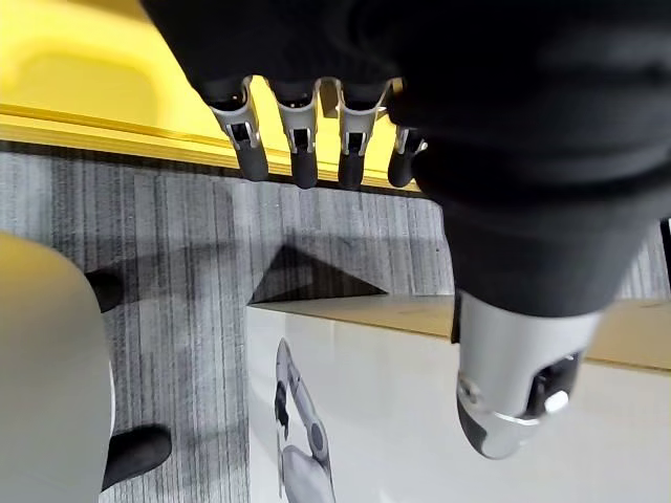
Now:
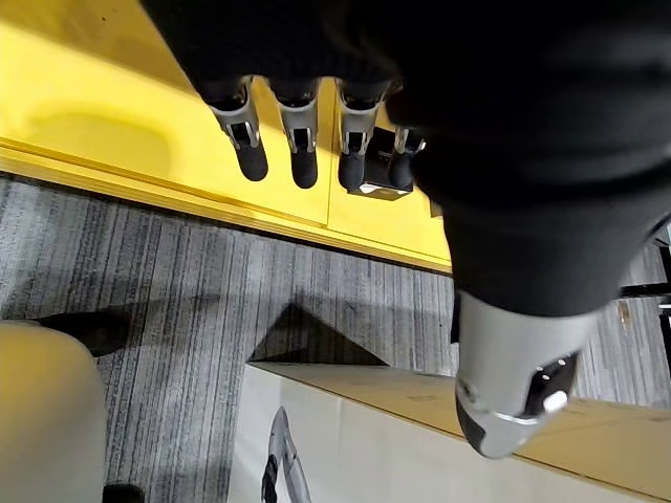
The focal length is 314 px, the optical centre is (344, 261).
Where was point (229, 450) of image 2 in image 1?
[243, 382]
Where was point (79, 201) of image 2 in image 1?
[41, 161]
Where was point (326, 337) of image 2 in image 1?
[323, 274]
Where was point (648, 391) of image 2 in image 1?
[645, 290]
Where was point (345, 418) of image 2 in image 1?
[338, 338]
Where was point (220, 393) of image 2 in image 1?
[227, 335]
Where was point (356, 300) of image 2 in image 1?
[350, 234]
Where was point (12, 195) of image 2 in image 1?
out of view
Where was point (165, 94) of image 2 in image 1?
[97, 20]
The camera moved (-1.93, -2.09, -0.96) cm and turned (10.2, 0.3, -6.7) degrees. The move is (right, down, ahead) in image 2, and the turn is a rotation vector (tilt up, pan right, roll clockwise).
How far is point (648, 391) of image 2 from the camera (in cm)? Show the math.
Same point in image 1: (645, 290)
Lens distortion: small
With the camera's turn undone = (645, 290) rotated by (-10.2, -0.3, 6.7) degrees = (646, 384)
Disparity in y = 384 - 391 = -7 px, too small to triangulate
Depth by eye ≈ 117.8 cm
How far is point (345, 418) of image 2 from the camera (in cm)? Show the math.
Same point in image 1: (338, 338)
Lens distortion: small
With the camera's turn undone = (338, 338) rotated by (-10.2, -0.3, 6.7) degrees = (323, 399)
Disparity in x = 323 - 345 = -22 px
Pixels from centre = 323 - 344 = -21 px
Depth = (focal length × move right - pixels from centre × move ahead) / disparity = (314 × (-1.93) - (-21) × (-0.96)) / (-22) = (-606.02 - 20.16) / (-22) = -626.18 / (-22) = 28.5 cm
